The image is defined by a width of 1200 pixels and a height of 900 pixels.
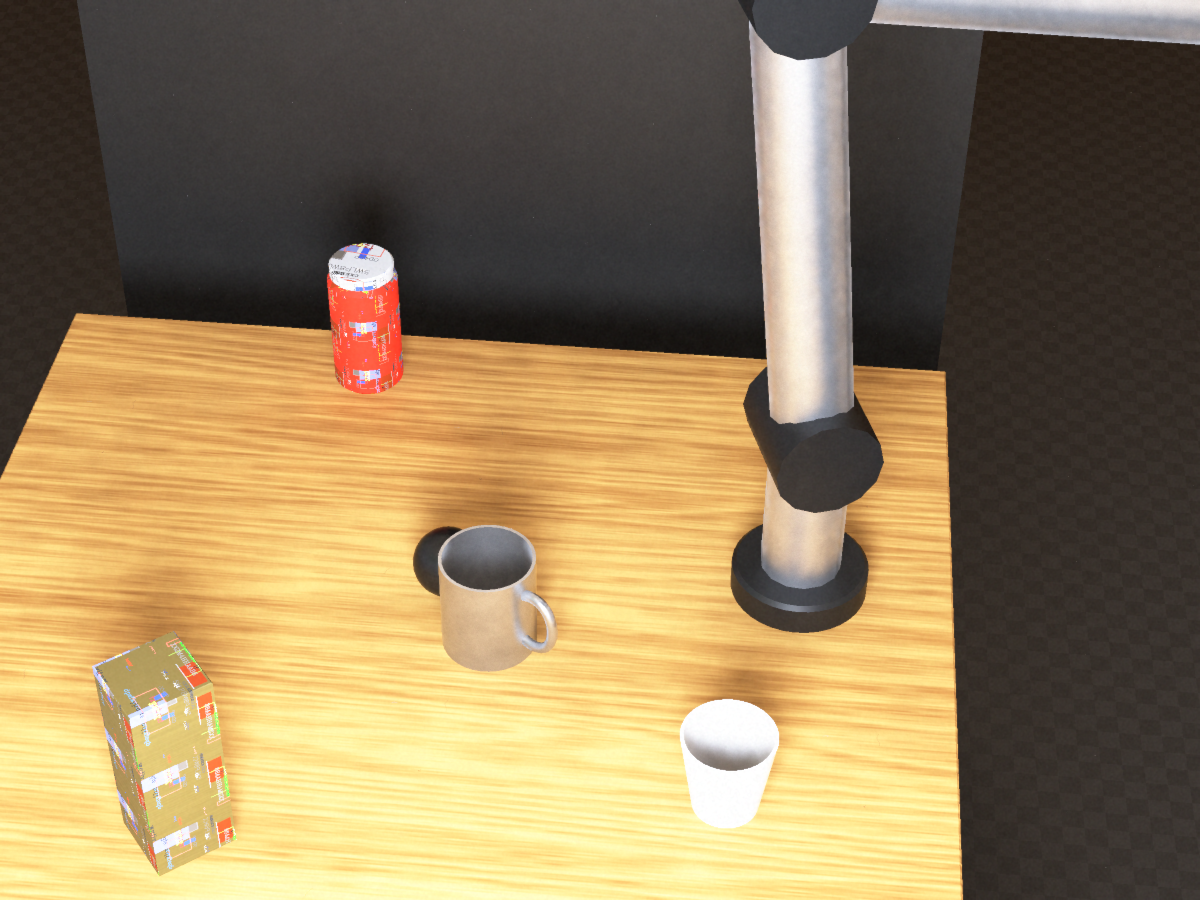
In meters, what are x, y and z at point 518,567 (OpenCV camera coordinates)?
(-0.075, 0.108, 2.046)

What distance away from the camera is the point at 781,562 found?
2.052 metres

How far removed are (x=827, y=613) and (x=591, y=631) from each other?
219 mm

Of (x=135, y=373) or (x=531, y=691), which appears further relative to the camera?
(x=135, y=373)

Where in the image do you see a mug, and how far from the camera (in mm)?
[495, 614], 1981 mm

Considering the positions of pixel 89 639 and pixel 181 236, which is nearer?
pixel 89 639

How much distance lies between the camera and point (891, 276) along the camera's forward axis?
8.285 feet

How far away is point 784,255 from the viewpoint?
181.7 centimetres

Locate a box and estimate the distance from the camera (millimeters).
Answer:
(166, 751), 1765 millimeters

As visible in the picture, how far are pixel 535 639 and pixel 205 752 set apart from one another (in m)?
0.371

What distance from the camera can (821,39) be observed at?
1.659 metres

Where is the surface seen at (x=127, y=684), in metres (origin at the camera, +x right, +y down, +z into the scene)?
(-0.372, 0.185, 1.749)

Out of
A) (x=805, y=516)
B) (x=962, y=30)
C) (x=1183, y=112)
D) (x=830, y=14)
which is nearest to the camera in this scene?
(x=830, y=14)

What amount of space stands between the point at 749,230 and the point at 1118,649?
33.72 inches

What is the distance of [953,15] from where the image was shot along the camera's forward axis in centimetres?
169.4

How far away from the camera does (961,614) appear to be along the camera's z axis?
9.836 ft

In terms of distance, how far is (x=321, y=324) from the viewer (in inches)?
104.37

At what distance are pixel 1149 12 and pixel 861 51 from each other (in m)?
0.634

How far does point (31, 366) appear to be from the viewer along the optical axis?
3.387 m
